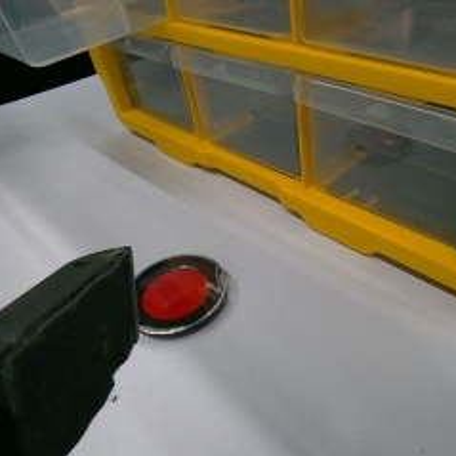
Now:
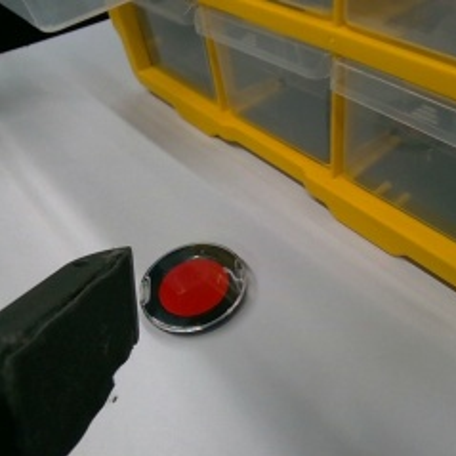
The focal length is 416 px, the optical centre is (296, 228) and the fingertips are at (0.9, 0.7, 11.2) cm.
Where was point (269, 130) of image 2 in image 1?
[245, 154]
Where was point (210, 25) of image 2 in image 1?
[186, 59]
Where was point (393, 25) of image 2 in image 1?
[345, 42]
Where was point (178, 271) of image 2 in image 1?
[161, 281]
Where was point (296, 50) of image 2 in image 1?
[263, 71]
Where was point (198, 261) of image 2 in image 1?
[180, 271]
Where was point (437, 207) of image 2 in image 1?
[401, 203]
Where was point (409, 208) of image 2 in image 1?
[377, 209]
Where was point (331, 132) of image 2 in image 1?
[299, 146]
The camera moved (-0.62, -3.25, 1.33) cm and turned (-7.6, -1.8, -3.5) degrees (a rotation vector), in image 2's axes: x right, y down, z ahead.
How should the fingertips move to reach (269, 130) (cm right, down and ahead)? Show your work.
In image 1: (245, 154)
Lens distortion: small
Without the rotation = (245, 154) rotated by (7.6, 1.8, 3.5) degrees = (263, 93)
Shift in y = 93 - 130 = -37 px
Pixels from centre = 93 - 228 = -135 px
Depth = (focal length · move down - pixels from centre · move ahead) / shift = (416 · (-3.25) - (-135) · 1.33) / (-37) = (-1352 - (-179.55)) / (-37) = -1172.45 / (-37) = 31.7 cm
Right of the camera = (x - centre x) · depth / focal length = (269 - 296) · 31.7 / 416 = -2.1 cm
Down from the camera = (y - centre y) · depth / focal length = (130 - 228) · 31.7 / 416 = -7.5 cm
From the fingertips = (right, down, depth) - fingertips = (-2.1, -7.5, 31.7) - (0.9, 0.7, 11.2) = (-3.0, -8.2, 20.5) cm
If I closed now, would that point be between the fingertips? no
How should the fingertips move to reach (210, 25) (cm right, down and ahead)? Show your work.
In image 1: (186, 59)
Lens distortion: small
Without the rotation = (186, 59) rotated by (7.6, 1.8, 3.5) degrees = (206, -14)
Shift in y = -14 - 25 = -39 px
Pixels from centre = -14 - 228 = -242 px
Depth = (focal length · move down - pixels from centre · move ahead) / shift = (416 · (-3.25) - (-242) · 1.33) / (-39) = (-1352 - (-321.86)) / (-39) = -1030.14 / (-39) = 26.4 cm
Right of the camera = (x - centre x) · depth / focal length = (210 - 296) · 26.4 / 416 = -5.5 cm
Down from the camera = (y - centre y) · depth / focal length = (25 - 228) · 26.4 / 416 = -12.9 cm
From the fingertips = (right, down, depth) - fingertips = (-5.5, -12.9, 26.4) - (0.9, 0.7, 11.2) = (-6.4, -13.6, 15.2) cm
If I closed now, would that point be between the fingertips? no
